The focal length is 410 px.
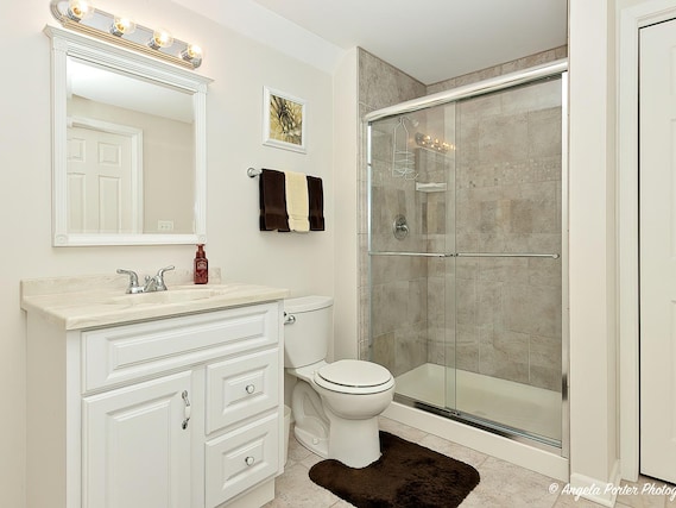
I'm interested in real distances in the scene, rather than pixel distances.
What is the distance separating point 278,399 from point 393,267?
51.9 inches

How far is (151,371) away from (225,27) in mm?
1734

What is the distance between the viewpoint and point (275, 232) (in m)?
2.39

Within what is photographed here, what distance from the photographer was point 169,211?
6.32 ft

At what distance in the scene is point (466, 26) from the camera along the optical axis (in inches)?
93.6

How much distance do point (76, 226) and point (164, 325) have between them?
2.12 ft

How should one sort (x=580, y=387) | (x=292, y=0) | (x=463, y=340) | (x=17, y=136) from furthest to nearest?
(x=463, y=340) → (x=292, y=0) → (x=580, y=387) → (x=17, y=136)

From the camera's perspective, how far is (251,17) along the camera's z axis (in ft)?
7.20

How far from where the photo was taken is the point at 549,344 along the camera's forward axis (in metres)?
2.51

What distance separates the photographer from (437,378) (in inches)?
103

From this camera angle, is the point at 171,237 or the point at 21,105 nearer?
the point at 21,105

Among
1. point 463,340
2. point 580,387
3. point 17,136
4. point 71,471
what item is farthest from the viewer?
point 463,340

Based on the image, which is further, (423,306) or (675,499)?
(423,306)

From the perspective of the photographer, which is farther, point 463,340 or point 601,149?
point 463,340

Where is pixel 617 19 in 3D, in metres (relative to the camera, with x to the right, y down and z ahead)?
(1.28, -1.08, 1.87)

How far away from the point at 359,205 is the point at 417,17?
1.11 m

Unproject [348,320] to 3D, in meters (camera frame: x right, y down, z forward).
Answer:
(0.07, 0.44, 2.69)

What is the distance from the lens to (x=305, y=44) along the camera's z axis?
248cm

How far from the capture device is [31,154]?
61.0 inches

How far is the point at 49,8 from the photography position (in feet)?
5.17

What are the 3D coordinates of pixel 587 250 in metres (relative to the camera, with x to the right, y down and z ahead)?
(1.07, -0.02, 1.75)

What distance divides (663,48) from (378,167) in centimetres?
152

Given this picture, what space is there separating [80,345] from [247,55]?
1.71m
